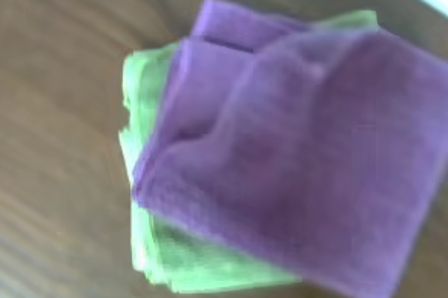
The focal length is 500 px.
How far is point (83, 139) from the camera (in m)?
0.31
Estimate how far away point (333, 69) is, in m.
0.24
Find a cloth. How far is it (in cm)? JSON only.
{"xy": [293, 163], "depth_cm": 24.2}
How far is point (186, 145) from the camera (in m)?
0.24
